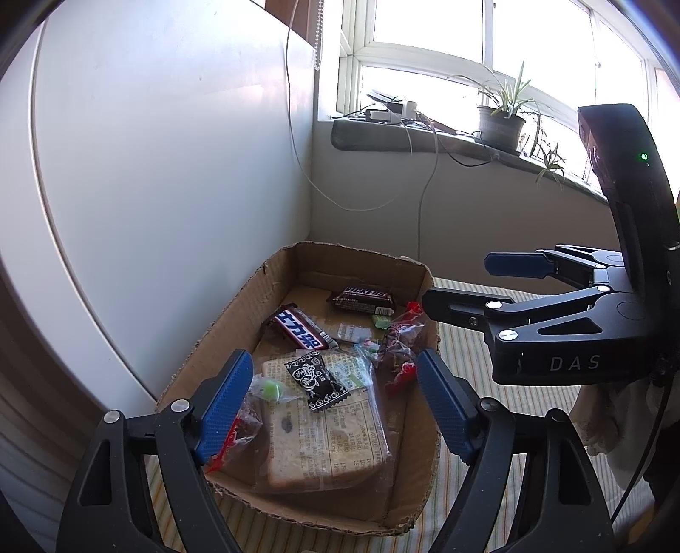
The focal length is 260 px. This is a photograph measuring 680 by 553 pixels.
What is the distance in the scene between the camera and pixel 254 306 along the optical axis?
0.245m

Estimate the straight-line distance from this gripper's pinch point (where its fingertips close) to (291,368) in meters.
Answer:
0.066

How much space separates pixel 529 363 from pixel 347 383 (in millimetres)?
137

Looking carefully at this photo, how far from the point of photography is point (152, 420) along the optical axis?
63 mm

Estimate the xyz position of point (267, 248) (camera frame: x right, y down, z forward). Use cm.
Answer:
(-11.5, -5.9, 43.9)

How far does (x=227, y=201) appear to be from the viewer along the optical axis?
0.279 metres

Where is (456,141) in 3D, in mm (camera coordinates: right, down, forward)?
(295, -341, 520)

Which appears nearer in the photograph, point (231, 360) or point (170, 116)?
point (231, 360)

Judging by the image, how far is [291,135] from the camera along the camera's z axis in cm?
43.8

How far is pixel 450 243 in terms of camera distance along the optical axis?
0.668 metres

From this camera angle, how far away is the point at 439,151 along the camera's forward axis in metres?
0.543

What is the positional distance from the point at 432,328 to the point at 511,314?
0.125 meters

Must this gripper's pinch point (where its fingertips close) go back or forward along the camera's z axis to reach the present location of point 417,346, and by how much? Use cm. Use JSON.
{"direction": "forward", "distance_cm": 7.5}

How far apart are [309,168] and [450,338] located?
0.518 metres

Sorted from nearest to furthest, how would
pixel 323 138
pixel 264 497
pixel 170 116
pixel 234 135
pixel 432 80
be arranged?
pixel 264 497 < pixel 170 116 < pixel 234 135 < pixel 323 138 < pixel 432 80

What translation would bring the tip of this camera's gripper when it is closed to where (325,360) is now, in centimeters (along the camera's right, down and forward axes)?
(-0.7, 2.5, 6.4)

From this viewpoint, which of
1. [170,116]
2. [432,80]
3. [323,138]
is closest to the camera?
[170,116]

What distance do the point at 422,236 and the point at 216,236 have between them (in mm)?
553

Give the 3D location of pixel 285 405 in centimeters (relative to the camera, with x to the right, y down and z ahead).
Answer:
(-3.4, 8.3, 16.2)

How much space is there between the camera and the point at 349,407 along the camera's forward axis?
0.523ft

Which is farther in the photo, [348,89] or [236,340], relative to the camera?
[348,89]

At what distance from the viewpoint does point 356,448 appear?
0.134 metres

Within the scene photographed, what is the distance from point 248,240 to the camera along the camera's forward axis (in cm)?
35.6

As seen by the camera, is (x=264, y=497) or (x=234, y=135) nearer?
(x=264, y=497)

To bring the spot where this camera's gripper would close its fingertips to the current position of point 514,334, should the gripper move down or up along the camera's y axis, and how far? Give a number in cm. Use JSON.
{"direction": "up", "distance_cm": 1.7}

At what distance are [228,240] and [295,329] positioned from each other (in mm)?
147

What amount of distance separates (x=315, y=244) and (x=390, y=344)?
14.7 cm
